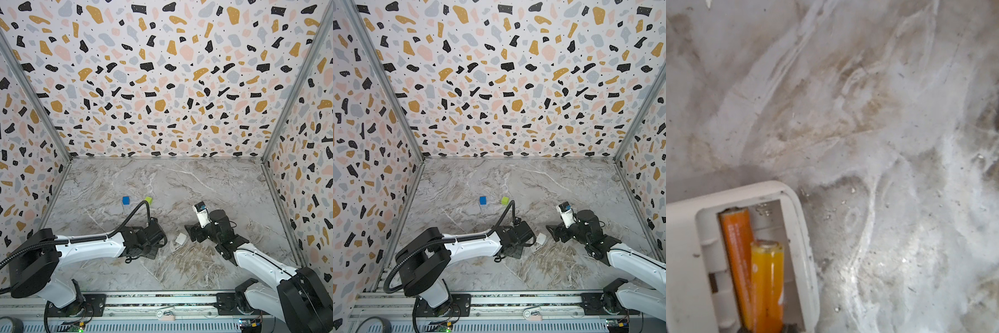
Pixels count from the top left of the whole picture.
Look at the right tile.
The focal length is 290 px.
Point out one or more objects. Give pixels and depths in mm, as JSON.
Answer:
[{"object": "bench", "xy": [802, 45], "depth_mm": 107}]

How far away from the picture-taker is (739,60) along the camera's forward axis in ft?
0.333

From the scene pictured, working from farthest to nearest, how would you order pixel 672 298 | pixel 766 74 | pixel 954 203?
1. pixel 954 203
2. pixel 766 74
3. pixel 672 298

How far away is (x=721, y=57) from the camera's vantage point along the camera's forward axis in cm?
10.0

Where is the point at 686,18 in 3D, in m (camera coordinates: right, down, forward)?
(-0.052, -0.050, 0.096)

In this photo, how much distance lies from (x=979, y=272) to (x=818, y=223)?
6.7 cm

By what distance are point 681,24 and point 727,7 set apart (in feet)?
0.057

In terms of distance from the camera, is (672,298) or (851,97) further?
(851,97)

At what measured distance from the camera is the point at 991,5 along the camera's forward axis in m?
0.123

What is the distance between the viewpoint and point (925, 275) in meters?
0.124

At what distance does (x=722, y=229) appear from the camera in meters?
0.089

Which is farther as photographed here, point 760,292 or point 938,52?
point 938,52

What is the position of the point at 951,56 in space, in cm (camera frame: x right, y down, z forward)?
(4.1, -3.7, 12.1)

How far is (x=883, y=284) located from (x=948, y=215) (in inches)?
1.39

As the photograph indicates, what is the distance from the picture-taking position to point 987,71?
0.125 m

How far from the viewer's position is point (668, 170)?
3.83 inches

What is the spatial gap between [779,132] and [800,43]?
0.031 metres

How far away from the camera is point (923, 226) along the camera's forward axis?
0.403ft
